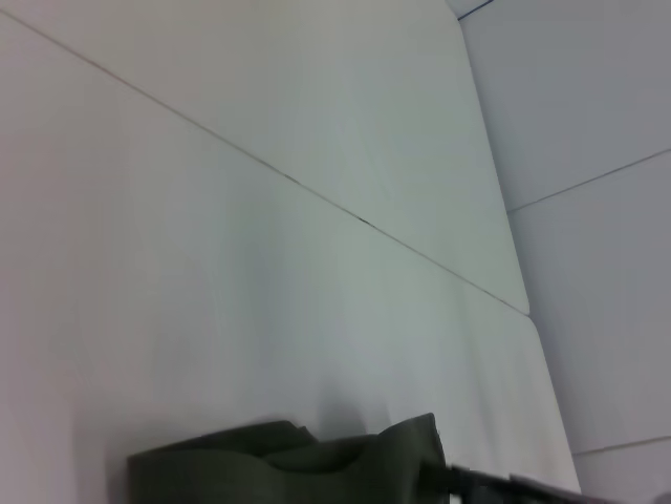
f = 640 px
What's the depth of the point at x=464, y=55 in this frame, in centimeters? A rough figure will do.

113

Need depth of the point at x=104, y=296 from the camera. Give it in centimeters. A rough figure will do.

32

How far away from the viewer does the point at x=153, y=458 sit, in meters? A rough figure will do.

0.29

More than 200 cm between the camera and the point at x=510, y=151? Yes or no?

no

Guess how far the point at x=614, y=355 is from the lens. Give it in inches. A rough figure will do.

35

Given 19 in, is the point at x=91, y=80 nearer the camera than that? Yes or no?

yes

